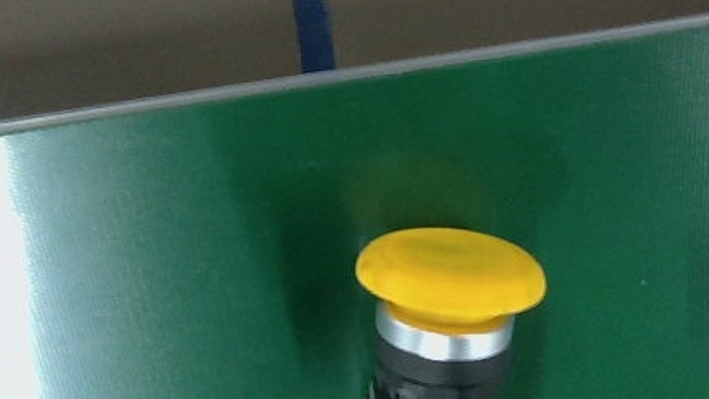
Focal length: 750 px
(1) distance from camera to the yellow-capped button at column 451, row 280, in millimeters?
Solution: About 157 mm.
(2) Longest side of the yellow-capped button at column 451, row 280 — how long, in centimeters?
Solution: Probably 4.0 cm.
